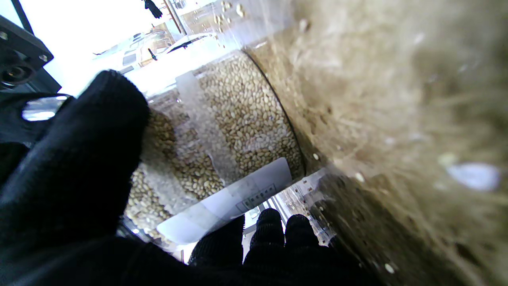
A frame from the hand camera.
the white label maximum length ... 5.8 cm
